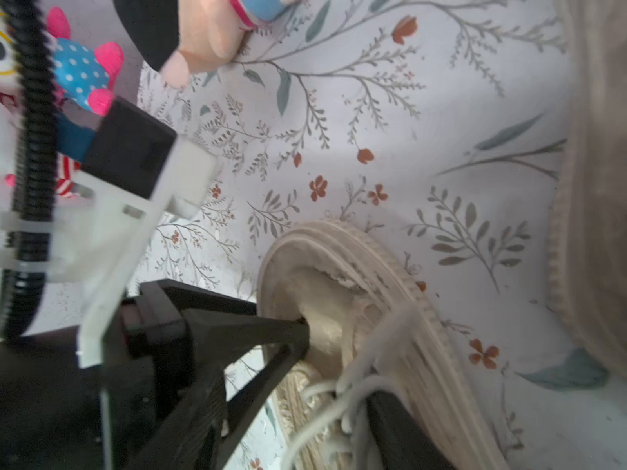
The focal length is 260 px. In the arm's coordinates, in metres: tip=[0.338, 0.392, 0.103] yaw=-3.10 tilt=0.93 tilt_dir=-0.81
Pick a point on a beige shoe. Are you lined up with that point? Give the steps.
Beige shoe: at (594, 300)
Spot straight below the gripper: (382, 342)
Gap right in the image ≈ 0.082 m
Gap up in the image ≈ 0.028 m
Image right, in the arm's axes = (cos(yaw), sin(yaw)) = (cos(-3.10), sin(-3.10)) = (-0.999, -0.042)
Image up, in the arm's axes = (-sin(yaw), cos(yaw)) = (0.042, -0.999)
Move = gap right · image right + gap up · image up = 0.082 · (-0.999, -0.042) + 0.028 · (0.042, -0.999) = (-0.081, -0.031) m
New position = tip + move = (0.338, 0.392) + (-0.081, -0.031) = (0.257, 0.361) m
Distance to move = √((-0.081)² + (-0.031)²) = 0.087 m
Lined up (within 0.02 m)? 0.087 ≥ 0.02, so no
